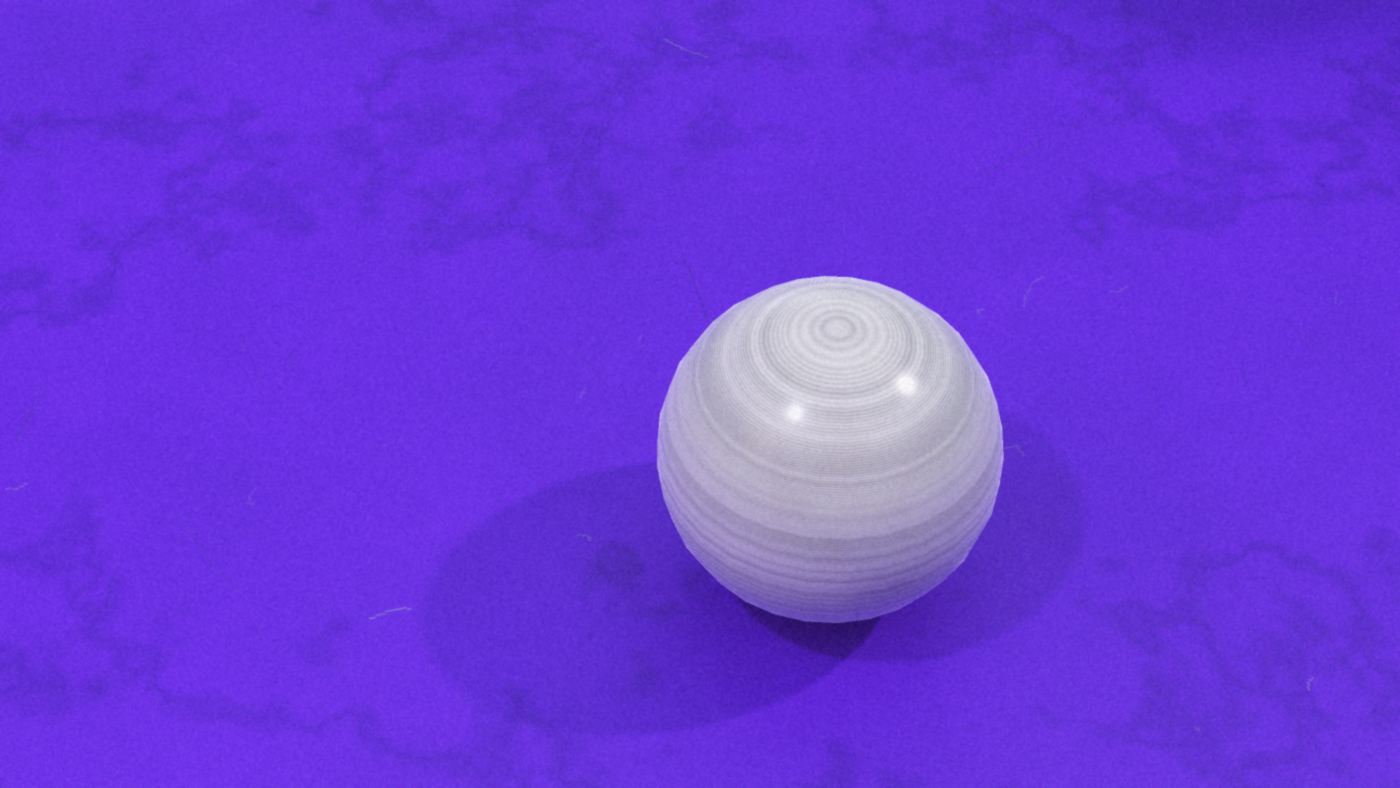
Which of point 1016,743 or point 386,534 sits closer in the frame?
point 1016,743

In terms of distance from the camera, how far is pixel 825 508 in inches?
15.76

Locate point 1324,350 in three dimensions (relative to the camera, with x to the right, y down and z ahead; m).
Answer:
(0.139, -0.010, 0.498)

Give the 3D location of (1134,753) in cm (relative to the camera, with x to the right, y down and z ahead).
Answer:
(8.3, 6.8, 42.5)

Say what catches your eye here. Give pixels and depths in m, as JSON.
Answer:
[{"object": "ball", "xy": [830, 449], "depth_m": 0.399}]

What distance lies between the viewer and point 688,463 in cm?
41.3

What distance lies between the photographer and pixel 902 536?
0.41 meters

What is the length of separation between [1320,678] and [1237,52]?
19.6 centimetres

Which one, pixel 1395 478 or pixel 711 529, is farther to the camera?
pixel 1395 478

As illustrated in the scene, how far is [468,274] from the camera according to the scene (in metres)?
0.51

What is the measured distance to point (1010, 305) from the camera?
507mm

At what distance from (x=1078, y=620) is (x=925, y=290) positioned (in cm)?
9.7

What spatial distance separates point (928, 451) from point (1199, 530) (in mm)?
88

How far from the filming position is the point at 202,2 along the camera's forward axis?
581 millimetres

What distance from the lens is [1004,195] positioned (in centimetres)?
53.2

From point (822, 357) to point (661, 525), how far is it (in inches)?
2.91

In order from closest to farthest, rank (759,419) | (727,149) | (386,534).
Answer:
(759,419) < (386,534) < (727,149)

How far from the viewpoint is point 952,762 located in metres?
0.42
